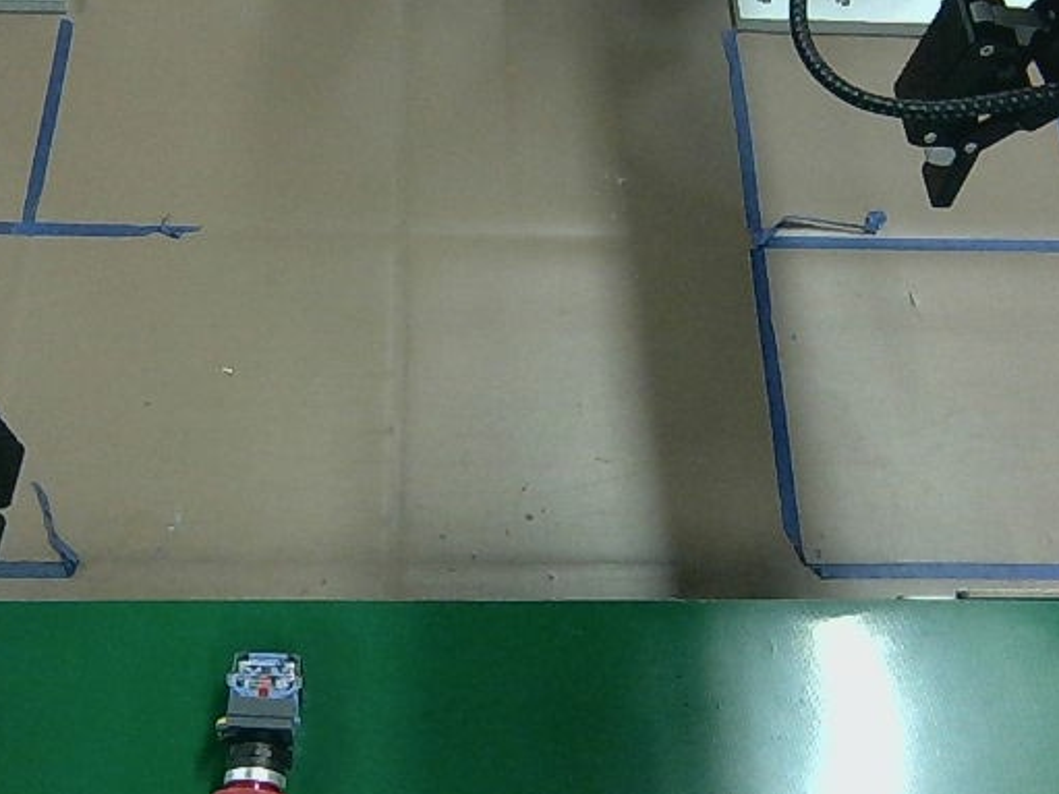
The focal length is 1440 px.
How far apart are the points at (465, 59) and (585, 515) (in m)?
0.366
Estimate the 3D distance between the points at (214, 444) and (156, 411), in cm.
4.4
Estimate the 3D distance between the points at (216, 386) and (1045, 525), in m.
0.524
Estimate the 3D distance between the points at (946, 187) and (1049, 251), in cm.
46.1
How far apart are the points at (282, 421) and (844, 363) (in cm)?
36.4
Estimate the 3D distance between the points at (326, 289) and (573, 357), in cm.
16.9
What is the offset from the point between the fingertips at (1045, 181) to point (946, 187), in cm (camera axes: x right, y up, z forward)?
-4.7, -0.5, -2.0
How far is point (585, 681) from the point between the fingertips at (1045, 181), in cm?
34.5
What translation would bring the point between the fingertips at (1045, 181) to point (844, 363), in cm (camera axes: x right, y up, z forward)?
-0.3, -7.7, 34.6
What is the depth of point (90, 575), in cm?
84.4
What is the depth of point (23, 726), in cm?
73.3
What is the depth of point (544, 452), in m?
0.899
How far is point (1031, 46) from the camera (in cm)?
50.7
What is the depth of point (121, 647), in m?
0.753
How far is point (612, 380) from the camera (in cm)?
92.9
